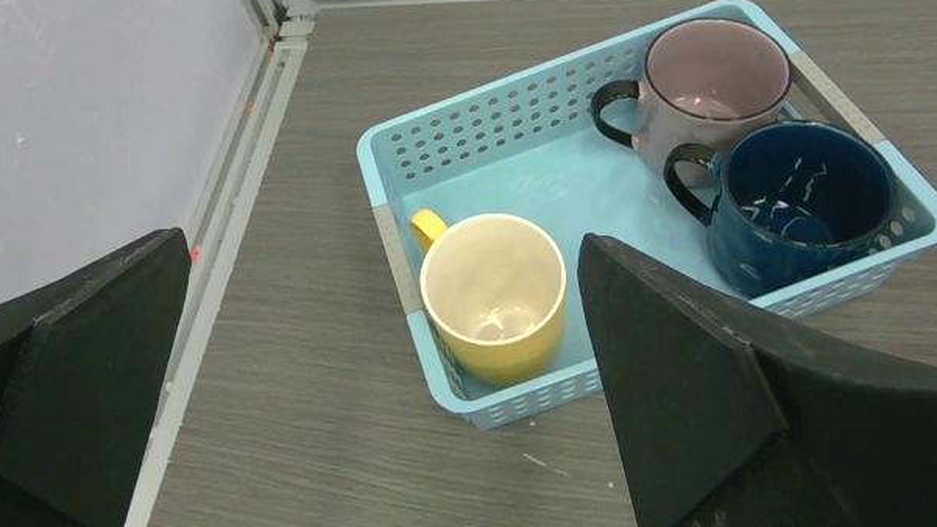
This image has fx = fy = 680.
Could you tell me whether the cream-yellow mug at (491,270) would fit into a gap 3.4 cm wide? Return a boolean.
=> false
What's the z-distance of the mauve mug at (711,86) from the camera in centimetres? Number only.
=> 47.2
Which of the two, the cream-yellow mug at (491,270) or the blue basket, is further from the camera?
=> blue basket
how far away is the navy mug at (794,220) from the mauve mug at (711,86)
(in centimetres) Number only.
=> 10.5
